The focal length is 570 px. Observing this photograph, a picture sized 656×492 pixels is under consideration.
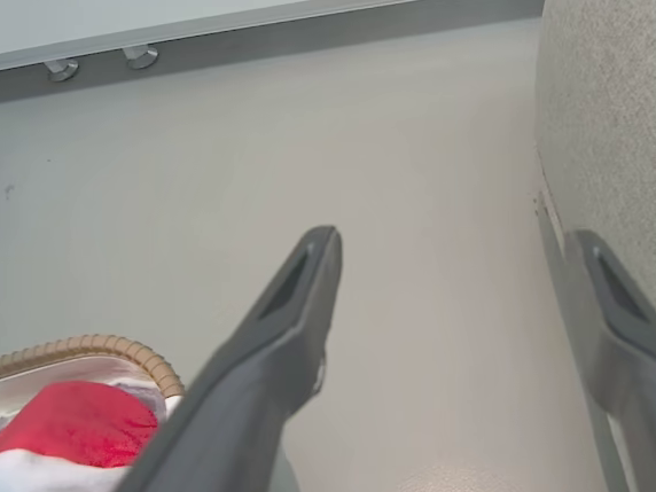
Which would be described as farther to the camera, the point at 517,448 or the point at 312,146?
the point at 312,146

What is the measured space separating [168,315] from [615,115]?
1.376ft

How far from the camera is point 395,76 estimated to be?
604 millimetres

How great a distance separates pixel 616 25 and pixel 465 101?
36.6cm

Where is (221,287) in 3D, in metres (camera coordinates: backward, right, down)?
(-0.525, -0.090, 0.035)

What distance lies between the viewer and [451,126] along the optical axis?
54.8 centimetres

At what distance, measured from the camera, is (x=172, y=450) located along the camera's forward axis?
7.1 cm

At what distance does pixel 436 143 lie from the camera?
543 mm

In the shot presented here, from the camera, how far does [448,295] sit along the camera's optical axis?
461 millimetres

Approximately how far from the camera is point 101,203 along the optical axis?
2.020 ft

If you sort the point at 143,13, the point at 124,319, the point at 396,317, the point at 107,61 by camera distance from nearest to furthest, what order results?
the point at 396,317, the point at 124,319, the point at 143,13, the point at 107,61

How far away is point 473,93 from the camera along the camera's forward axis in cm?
56.3

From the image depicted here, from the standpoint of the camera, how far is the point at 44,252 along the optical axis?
60.1cm

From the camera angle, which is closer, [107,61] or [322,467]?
[322,467]

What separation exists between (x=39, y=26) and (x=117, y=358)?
44.9 centimetres

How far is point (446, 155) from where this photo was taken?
532 millimetres

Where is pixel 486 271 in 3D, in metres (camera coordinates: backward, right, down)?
(-0.462, 0.133, 0.022)

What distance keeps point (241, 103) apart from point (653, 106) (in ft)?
1.706

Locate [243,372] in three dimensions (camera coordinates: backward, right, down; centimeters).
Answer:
(-8.1, -1.1, 1.7)

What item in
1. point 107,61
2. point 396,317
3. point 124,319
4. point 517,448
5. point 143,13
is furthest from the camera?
point 107,61

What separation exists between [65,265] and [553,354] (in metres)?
0.454

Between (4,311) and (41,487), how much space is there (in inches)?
13.63

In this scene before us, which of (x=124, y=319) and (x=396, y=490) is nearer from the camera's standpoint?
(x=396, y=490)
